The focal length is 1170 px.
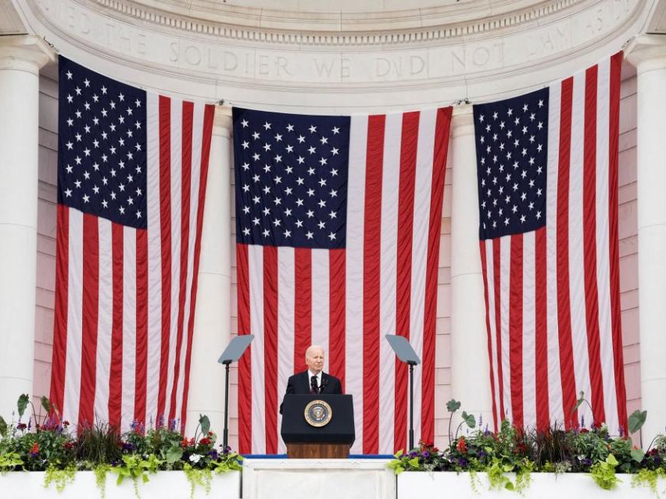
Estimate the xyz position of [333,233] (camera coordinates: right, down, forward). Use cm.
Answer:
(1, -33, 2330)

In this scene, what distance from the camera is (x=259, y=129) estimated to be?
2350 cm

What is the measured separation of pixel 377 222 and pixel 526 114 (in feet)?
11.8

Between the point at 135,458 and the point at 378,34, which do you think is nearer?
the point at 135,458

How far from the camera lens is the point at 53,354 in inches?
795

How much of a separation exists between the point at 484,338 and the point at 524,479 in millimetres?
9318

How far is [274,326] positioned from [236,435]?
2348 mm

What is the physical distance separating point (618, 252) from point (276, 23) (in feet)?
27.9

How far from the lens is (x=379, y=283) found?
75.4 ft

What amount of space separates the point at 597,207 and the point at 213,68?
8.27m

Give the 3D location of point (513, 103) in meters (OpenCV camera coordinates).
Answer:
(3.50, -2.82, 22.57)

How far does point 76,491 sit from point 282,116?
39.0ft

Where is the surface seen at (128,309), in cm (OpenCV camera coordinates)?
(-377, 111, 2154)

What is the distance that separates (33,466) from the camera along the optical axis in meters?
13.4

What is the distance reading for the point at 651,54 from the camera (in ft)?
66.1

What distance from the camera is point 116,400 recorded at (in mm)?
20988

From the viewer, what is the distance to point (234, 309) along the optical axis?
78.0 feet

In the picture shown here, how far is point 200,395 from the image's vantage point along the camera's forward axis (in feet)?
73.0

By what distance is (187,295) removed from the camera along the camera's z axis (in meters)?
22.3

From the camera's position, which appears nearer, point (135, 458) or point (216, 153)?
point (135, 458)

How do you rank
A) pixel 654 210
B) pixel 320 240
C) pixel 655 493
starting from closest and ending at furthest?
pixel 655 493
pixel 654 210
pixel 320 240

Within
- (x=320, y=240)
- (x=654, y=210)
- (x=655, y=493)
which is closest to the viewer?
(x=655, y=493)

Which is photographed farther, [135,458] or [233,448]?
[233,448]
